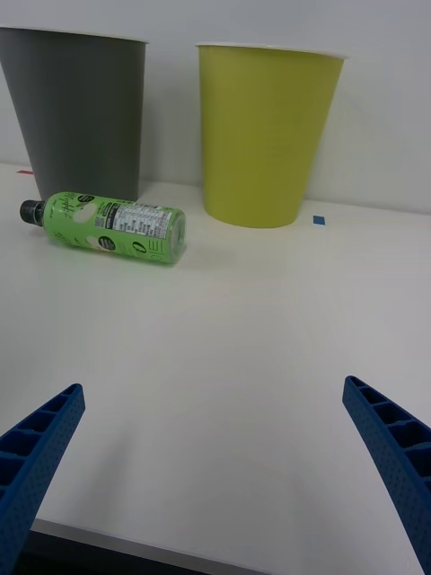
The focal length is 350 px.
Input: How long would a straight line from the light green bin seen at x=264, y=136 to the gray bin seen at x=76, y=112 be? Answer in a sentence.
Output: The actual distance between the light green bin seen at x=264, y=136 and the gray bin seen at x=76, y=112 is close to 9.6 inches.
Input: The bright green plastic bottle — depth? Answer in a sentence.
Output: The bright green plastic bottle is at a depth of 15.5 inches.
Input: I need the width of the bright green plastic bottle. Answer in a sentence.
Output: A grasp on the bright green plastic bottle requires a jaw opening of about 2.5 inches.
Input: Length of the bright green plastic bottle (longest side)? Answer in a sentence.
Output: At full length, the bright green plastic bottle measures close to 8.2 inches.
